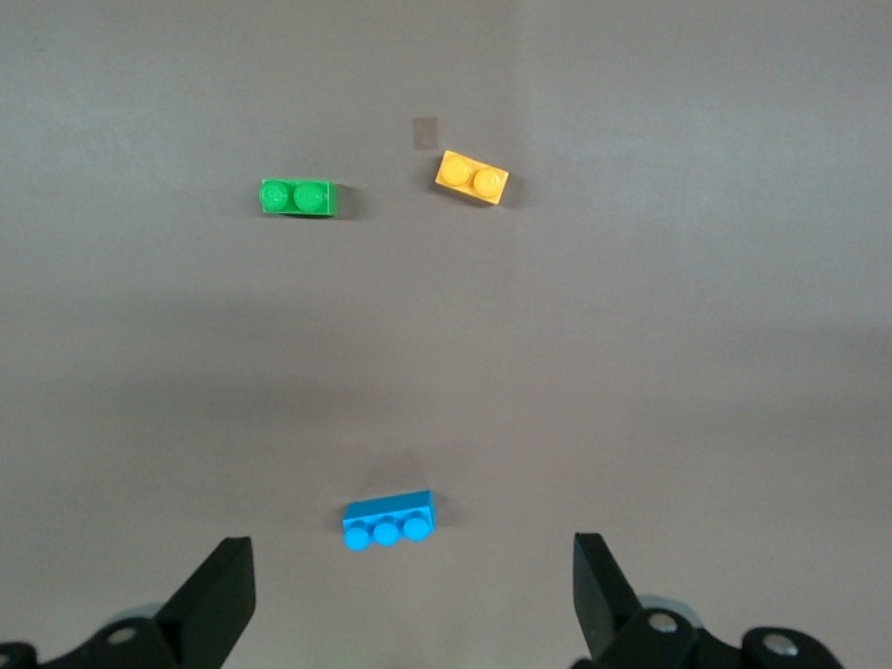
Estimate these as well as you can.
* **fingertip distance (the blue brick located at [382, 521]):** 42 cm.
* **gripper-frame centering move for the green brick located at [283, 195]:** Left by 14 cm, up by 16 cm.
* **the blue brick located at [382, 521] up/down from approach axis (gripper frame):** Down by 16 cm.
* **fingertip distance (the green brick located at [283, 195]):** 40 cm.
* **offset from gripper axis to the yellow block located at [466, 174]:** Right by 2 cm, up by 18 cm.
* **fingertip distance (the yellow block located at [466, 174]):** 39 cm.
